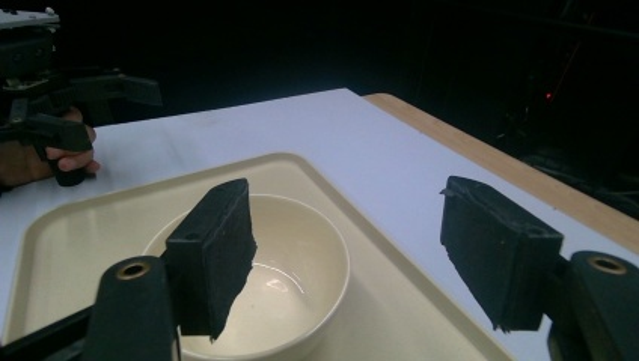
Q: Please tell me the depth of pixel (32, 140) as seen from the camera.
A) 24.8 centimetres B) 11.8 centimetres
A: A)
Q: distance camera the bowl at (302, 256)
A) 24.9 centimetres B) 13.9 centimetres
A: A)
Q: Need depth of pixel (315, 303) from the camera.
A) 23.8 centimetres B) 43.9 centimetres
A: A)
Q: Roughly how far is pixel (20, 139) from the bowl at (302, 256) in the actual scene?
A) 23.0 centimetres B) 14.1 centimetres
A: A)
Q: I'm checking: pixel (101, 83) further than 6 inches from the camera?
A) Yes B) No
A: A)
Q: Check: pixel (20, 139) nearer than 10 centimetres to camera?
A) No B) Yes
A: A)
